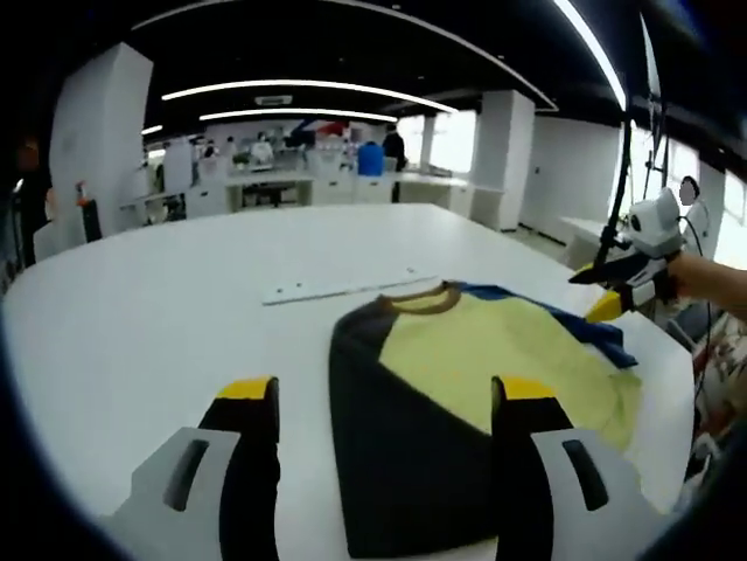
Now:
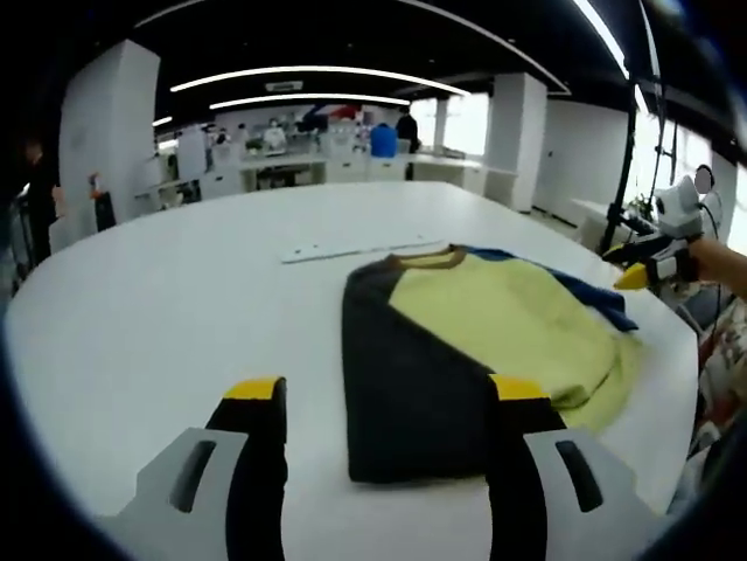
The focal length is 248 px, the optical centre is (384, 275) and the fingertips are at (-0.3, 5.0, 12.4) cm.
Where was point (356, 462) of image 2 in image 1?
[352, 536]
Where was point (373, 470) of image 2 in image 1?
[371, 538]
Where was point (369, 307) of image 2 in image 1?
[359, 366]
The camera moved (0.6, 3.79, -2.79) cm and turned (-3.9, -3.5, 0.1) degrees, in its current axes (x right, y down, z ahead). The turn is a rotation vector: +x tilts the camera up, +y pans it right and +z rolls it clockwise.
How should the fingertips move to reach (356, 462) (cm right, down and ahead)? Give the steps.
Match in image 1: (352, 536)
Lens distortion: too large to triangulate
Depth ≈ 12.9 cm
Right of the camera ≈ -1.8 cm
Down from the camera ≈ 12.3 cm
From the fingertips = (right, down, depth) − fingertips = (-1.8, 12.3, 12.9) − (-0.3, 5.0, 12.4) = (-1.5, 7.3, 0.5) cm
Would the fingertips close on that exact spot? no
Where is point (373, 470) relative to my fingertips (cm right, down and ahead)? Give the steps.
Match in image 1: (371, 538)
Lens distortion: too large to triangulate
Depth ≈ 12.3 cm
Right of the camera ≈ -0.7 cm
Down from the camera ≈ 12.5 cm
From the fingertips = (right, down, depth) − fingertips = (-0.7, 12.5, 12.3) − (-0.3, 5.0, 12.4) = (-0.4, 7.5, -0.1) cm
Would the fingertips close on that exact spot? no
